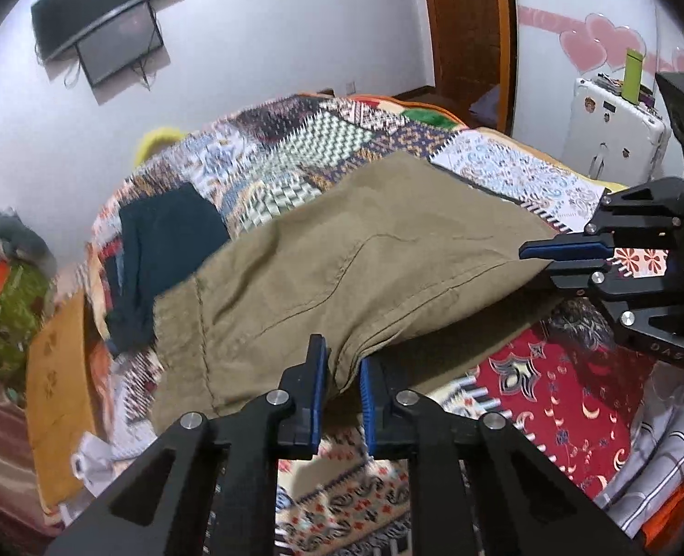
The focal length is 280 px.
pixel (246,122) camera depth (centimeters): 64
pixel (510,276) camera depth (centimeters): 13
the patchwork bed quilt at (323,131) camera depth (centimeters): 58
the dark navy folded garment at (166,248) camera depth (centimeters): 41
pixel (312,53) camera depth (centimeters): 130
pixel (243,282) camera depth (centimeters): 21
3D distance between pixel (312,465) and the patchwork bed quilt at (323,131) (centimeters): 62
